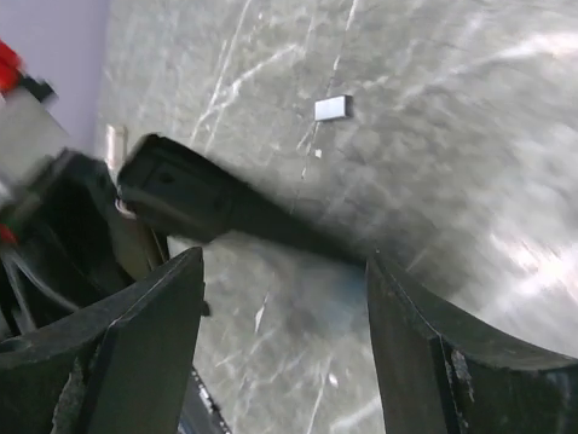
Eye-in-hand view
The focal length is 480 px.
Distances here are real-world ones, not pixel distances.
What distance is there between the spot at (189, 67) and the spot at (298, 144)? -> 194 mm
What distance is there between the spot at (478, 212) and the spot at (437, 38)? -> 88 mm
What distance is there between the spot at (484, 273) and the spot at (168, 120)? -> 378 mm
